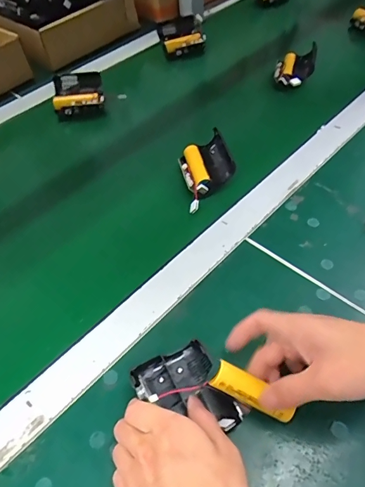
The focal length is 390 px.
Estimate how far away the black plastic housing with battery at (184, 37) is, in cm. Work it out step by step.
Opposite edges: (157, 33), (202, 21)
Real size ≈ 9.1 cm
Size in the image = √((202 − 157)² + (33 − 21)²) = 47 px
Distance = focal length × real size ÷ size in the image = 390 × 9.1 ÷ 47 = 75.5 cm
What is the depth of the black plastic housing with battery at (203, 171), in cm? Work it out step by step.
Opposite edges: (216, 128), (191, 213)
Real size ≈ 11.4 cm
Size in the image = √((216 − 191)² + (213 − 128)²) = 89 px
Distance = focal length × real size ÷ size in the image = 390 × 11.4 ÷ 89 = 50.0 cm
